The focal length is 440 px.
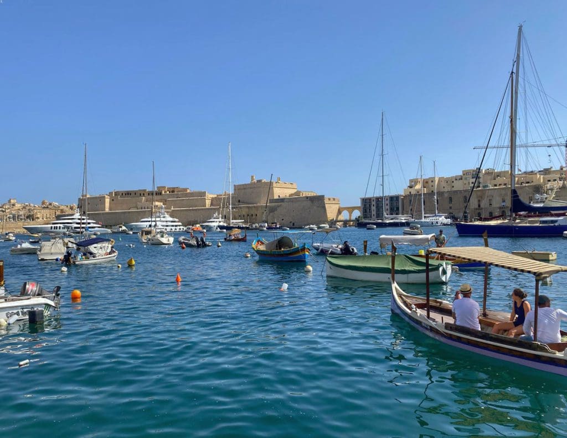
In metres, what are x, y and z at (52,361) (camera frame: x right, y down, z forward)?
(-4.07, 2.51, 7.82)

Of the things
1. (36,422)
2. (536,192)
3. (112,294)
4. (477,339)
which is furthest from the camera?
(536,192)

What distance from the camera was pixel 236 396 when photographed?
6059 millimetres

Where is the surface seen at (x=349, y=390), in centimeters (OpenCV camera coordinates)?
(93, 241, 625)

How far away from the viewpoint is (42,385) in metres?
6.64

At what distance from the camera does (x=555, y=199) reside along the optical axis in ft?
233

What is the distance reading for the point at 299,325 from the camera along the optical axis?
10.2 metres

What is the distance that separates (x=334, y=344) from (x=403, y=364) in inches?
60.5

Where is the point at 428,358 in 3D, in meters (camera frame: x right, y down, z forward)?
(2.51, 2.42, 7.68)

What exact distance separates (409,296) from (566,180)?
75527mm

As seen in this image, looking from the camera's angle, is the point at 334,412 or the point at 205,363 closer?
the point at 334,412

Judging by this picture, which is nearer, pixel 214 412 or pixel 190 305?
pixel 214 412

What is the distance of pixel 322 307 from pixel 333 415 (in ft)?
22.9

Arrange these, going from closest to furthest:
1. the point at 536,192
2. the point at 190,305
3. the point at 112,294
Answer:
the point at 190,305
the point at 112,294
the point at 536,192

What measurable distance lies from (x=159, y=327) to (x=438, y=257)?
9850mm

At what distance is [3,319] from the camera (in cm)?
1037

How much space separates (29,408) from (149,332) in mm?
3950

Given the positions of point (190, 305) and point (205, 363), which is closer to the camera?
point (205, 363)

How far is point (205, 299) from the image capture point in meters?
13.9

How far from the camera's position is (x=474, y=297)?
44.0 feet

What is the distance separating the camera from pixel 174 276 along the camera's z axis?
20594 mm

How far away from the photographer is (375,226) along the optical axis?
253 feet

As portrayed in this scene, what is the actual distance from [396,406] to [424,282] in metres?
10.8
